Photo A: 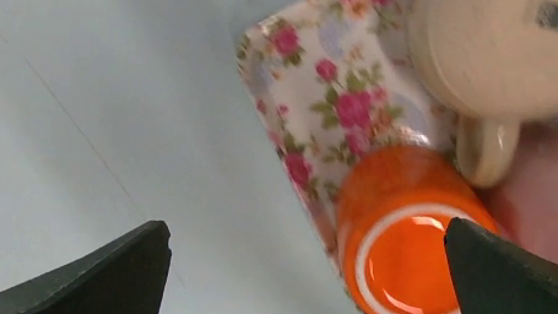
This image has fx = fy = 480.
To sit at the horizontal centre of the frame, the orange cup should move left.
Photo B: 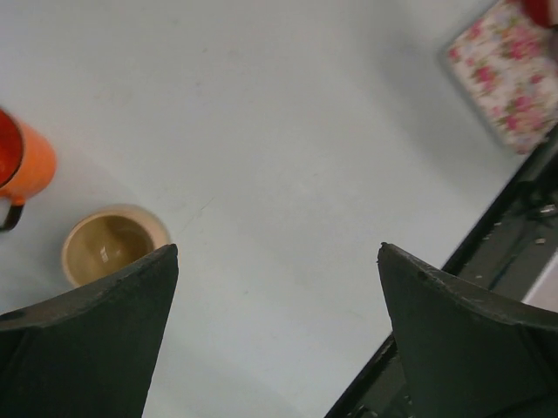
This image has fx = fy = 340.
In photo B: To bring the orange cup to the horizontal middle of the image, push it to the right.
